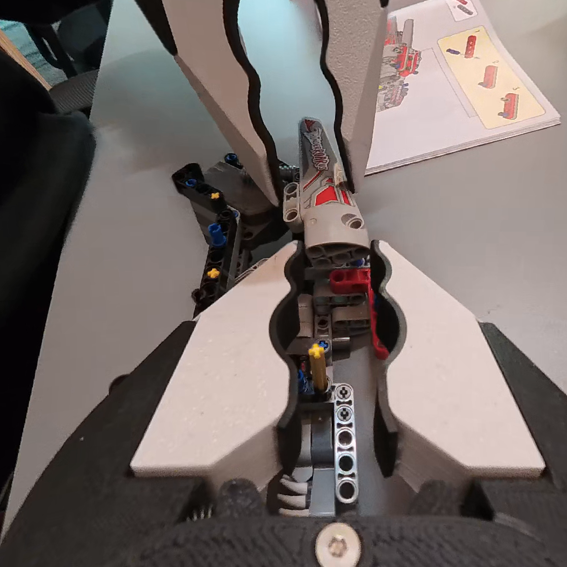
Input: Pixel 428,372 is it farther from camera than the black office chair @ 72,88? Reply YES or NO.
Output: NO
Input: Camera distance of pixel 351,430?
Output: 13.5 cm
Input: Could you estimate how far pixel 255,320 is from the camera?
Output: 9.5 cm
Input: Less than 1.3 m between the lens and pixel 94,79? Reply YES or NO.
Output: YES
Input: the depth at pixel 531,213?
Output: 18.2 cm
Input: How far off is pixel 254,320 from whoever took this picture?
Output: 9.5 cm
